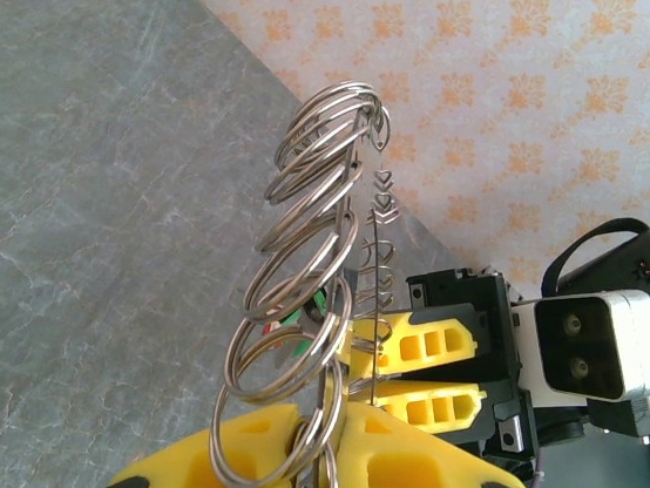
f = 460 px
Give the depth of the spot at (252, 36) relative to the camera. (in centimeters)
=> 78.7 centimeters
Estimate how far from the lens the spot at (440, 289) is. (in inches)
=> 10.4 inches
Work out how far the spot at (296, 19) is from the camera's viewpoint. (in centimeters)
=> 74.1 centimeters
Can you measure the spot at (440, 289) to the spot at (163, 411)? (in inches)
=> 9.1 inches
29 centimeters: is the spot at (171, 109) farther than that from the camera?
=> yes
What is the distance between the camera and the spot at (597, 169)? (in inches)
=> 25.7 inches
